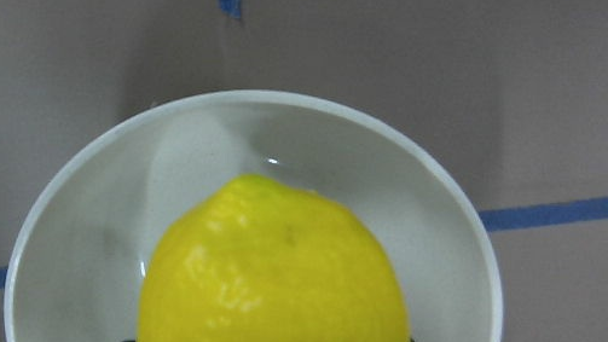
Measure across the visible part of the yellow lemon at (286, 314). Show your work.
Actual size: about 6.7 cm
Endpoints: (139, 314), (405, 314)
Size in pixels = 405 - 139 = 266 px
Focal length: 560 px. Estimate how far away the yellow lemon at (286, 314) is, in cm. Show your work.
Distance from the camera = focal length * actual size / size in pixels = 560 * 6.7 / 266 = 14.1 cm
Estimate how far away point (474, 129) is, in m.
0.22
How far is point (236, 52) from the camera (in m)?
0.22
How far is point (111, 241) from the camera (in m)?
0.22
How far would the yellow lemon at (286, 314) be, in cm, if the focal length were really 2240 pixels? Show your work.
Distance from the camera = focal length * actual size / size in pixels = 2240 * 6.7 / 266 = 56.4 cm
